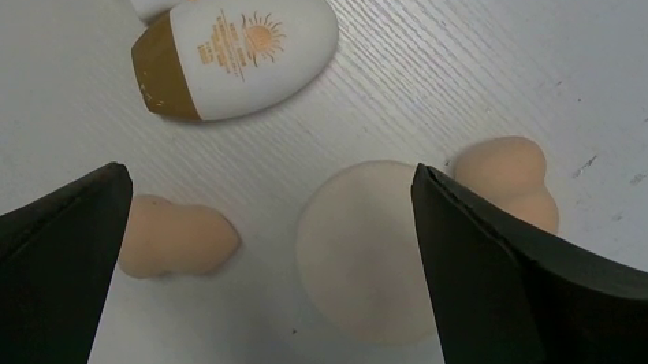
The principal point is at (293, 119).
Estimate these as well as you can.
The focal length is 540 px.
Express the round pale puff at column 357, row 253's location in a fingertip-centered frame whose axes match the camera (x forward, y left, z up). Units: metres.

(0.117, -0.038, -0.050)

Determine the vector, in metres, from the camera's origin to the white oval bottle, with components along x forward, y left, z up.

(0.249, 0.029, 0.031)

